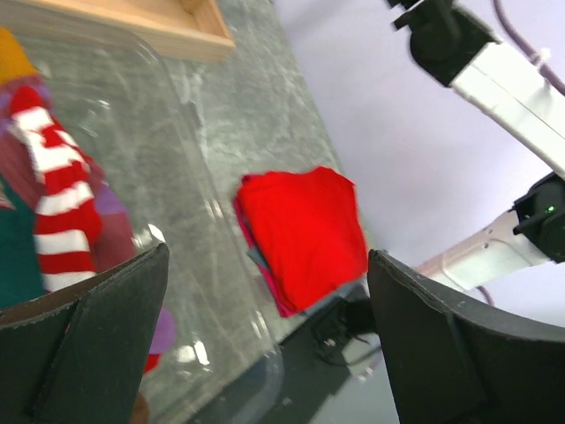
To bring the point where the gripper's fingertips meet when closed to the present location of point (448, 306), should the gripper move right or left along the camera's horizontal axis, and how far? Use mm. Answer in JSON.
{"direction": "right", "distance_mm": 47}

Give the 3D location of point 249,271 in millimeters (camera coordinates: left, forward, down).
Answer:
(47, 510, 84)

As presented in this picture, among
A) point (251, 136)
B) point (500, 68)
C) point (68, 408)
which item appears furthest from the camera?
point (251, 136)

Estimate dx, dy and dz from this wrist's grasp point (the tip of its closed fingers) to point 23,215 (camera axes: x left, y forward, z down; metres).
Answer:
(0.209, 0.135, -0.016)

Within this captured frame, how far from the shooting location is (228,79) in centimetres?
63.0

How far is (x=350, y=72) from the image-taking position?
0.825m

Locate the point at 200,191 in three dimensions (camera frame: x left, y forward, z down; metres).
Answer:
(0.115, 0.494, -0.033)

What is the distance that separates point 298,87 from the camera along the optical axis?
2.721 feet

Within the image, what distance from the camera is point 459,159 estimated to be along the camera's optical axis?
73.5 centimetres

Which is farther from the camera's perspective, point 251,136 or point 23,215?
point 251,136

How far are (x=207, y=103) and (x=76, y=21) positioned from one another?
211 millimetres

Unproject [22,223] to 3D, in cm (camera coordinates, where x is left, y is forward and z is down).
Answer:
(21.3, 28.1, 0.7)

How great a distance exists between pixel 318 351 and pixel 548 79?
0.461 meters

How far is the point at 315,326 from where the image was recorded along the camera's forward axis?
567 mm

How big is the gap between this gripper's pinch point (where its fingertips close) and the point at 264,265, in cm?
37.2

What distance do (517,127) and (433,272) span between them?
0.724 ft

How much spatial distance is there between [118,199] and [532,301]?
0.809 meters

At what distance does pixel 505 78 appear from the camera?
32.5cm

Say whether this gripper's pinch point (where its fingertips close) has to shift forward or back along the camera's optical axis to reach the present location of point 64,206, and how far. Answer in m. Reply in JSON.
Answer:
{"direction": "forward", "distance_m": 0.109}

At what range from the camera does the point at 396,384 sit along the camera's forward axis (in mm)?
111

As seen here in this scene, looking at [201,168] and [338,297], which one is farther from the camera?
[338,297]

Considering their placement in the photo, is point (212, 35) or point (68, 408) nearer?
point (68, 408)

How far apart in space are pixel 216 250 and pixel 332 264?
206 millimetres

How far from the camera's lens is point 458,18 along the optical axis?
31.2cm

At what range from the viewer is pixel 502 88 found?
330mm

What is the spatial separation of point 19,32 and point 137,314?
0.418 meters

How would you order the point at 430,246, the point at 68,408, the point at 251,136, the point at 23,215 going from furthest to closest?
the point at 430,246 → the point at 251,136 → the point at 23,215 → the point at 68,408
